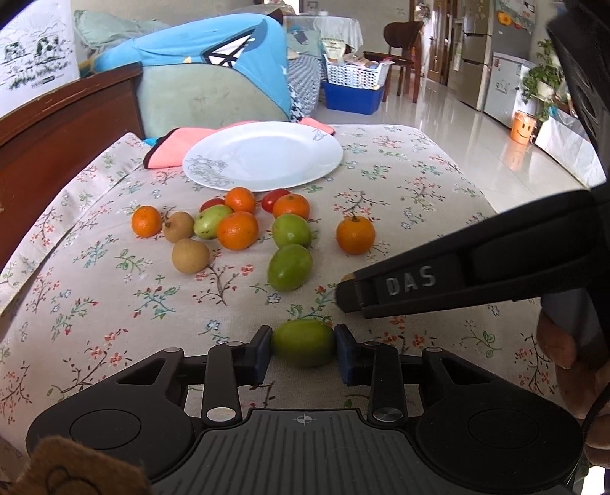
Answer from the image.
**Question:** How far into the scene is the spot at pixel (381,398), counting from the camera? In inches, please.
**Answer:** 2.7in.

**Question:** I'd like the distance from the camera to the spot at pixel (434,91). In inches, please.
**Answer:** 112.7in.

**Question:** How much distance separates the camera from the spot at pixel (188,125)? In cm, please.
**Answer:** 50.0cm.

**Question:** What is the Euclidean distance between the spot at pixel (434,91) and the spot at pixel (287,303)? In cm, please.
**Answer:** 383.2cm.

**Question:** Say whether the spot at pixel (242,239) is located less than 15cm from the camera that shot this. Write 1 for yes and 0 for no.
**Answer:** 0

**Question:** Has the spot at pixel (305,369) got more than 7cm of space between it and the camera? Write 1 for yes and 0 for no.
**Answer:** 1

